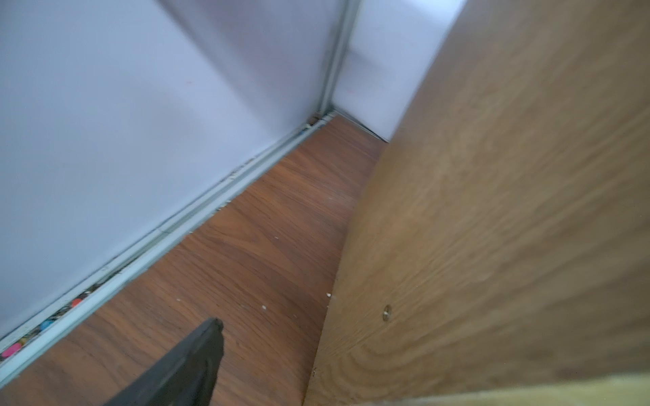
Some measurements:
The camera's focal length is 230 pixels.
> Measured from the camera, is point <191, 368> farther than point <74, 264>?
Nope.
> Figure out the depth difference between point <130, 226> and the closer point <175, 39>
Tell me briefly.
Just about 6.4cm.
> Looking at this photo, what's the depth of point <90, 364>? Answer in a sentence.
Its depth is about 19.4cm.
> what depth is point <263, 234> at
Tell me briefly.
About 31.1cm.
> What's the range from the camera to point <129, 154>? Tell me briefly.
Looks like 23.0cm.
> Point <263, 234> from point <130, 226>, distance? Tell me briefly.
Roughly 15.8cm.
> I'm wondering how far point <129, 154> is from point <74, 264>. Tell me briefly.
About 12.4cm apart.
